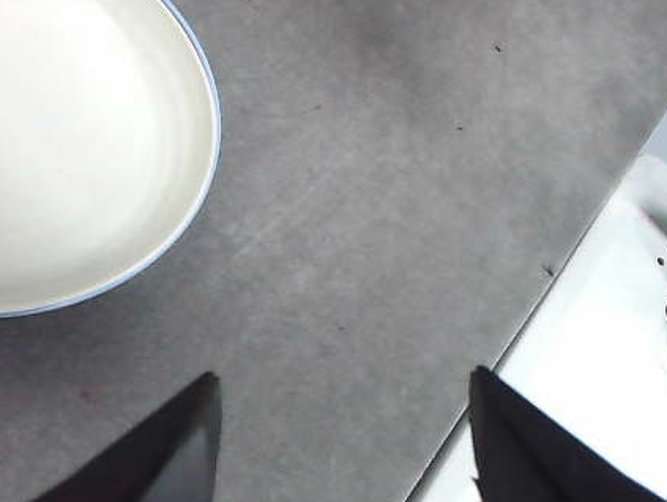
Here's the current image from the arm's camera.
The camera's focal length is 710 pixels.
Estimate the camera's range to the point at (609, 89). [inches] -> Around 20.8 in.
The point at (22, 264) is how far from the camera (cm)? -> It's roughly 30.7 cm from the lens.
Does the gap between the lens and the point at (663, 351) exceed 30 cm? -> yes
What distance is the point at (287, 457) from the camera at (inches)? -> The camera is 13.6 in from the point at (287, 457).
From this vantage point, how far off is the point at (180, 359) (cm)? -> It's roughly 33.8 cm from the lens.
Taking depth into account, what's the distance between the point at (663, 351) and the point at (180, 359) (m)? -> roughly 0.312 m
